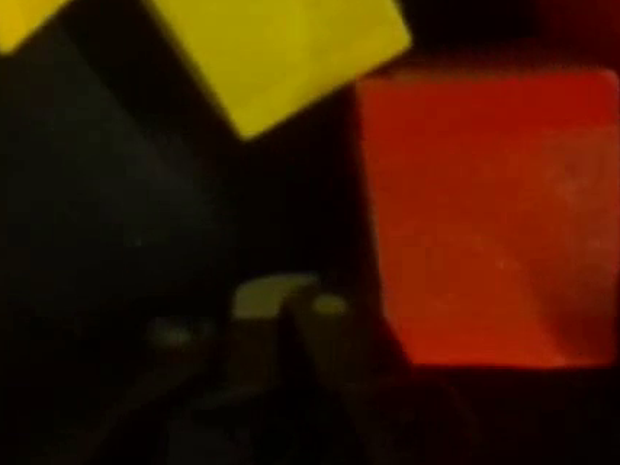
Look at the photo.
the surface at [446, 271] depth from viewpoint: 13.9cm
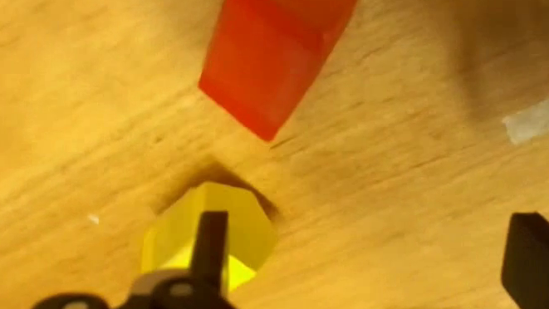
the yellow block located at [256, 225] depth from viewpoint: 23.8cm
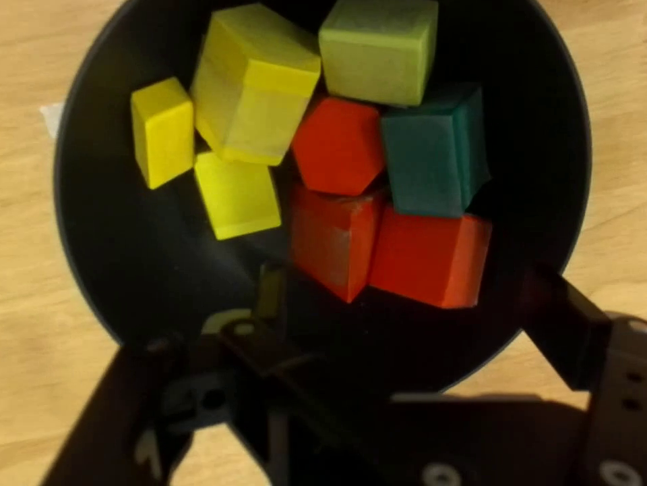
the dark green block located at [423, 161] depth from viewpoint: 17.2cm
